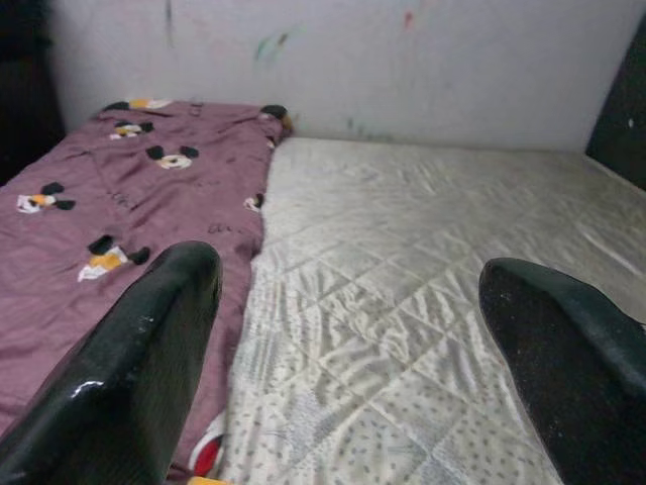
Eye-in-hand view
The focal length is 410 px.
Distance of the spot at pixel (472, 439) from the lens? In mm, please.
504
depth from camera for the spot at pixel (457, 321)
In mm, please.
683
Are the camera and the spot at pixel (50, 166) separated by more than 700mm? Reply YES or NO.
YES
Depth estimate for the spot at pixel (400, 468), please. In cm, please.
46.8
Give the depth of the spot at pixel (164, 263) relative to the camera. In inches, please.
3.4
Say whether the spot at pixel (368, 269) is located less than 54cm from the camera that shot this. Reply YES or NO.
NO
